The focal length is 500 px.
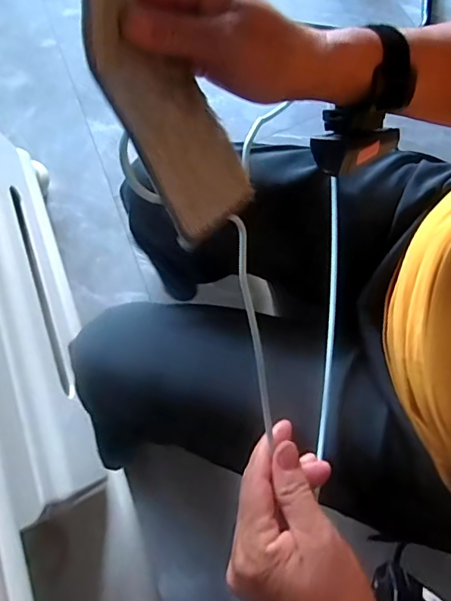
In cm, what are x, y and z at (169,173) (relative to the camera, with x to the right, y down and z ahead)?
(-3.0, -7.2, 26.8)

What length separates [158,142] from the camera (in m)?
0.260

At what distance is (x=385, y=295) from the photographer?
0.458m

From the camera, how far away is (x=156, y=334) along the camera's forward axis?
18.18 inches

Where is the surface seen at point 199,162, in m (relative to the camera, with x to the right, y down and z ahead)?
(-0.014, -0.082, 0.282)

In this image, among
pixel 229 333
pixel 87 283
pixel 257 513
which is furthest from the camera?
pixel 87 283

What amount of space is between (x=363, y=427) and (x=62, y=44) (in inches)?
46.68

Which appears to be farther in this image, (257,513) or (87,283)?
(87,283)

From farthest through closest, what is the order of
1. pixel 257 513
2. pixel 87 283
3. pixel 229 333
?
pixel 87 283 → pixel 229 333 → pixel 257 513

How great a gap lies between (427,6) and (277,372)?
3.589 ft

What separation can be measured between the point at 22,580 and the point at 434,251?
427 millimetres

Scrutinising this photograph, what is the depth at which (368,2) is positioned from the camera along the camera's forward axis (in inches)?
44.16

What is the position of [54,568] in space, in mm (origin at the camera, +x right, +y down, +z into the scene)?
(-221, 340, 795)

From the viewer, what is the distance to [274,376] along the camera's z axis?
1.509 feet

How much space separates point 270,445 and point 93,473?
0.438 metres

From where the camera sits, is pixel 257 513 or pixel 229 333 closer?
pixel 257 513

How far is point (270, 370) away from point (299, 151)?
21.0 centimetres

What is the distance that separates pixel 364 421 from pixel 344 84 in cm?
27.5

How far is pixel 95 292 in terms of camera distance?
3.310 ft

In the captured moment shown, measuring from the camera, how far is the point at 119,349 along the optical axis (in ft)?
1.512

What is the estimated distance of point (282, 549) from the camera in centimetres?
30.9

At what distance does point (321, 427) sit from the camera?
431 millimetres
